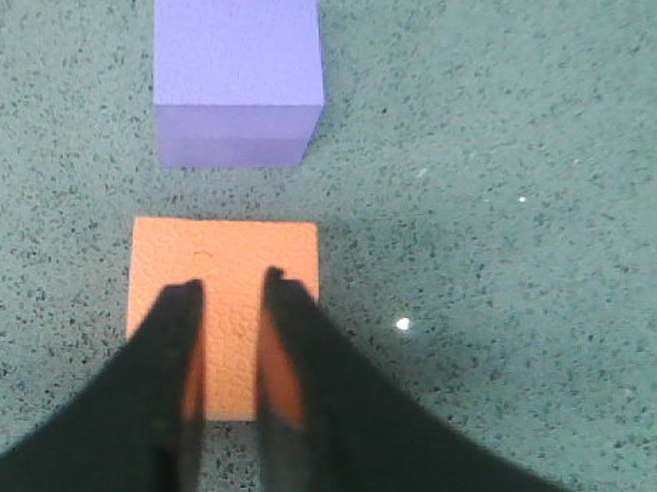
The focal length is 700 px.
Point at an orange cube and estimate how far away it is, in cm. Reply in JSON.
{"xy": [227, 247], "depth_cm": 22.5}
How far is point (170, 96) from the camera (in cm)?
24.4
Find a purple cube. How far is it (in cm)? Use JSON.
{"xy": [237, 53], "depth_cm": 25.2}
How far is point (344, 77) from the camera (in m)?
0.321
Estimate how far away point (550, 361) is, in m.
0.278
